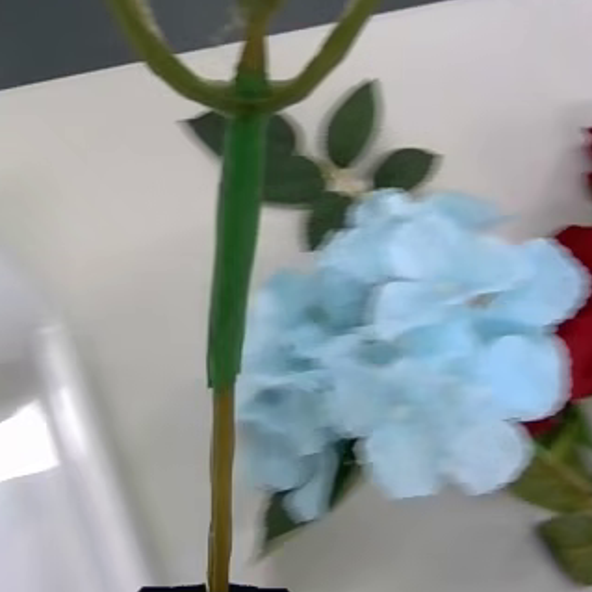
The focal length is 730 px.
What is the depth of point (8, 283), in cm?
31.5
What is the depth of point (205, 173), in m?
0.451
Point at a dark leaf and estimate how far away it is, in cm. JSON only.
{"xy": [585, 548], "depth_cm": 35.0}
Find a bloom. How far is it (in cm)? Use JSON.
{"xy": [433, 346], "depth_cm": 28.4}
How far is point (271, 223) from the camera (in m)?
0.437
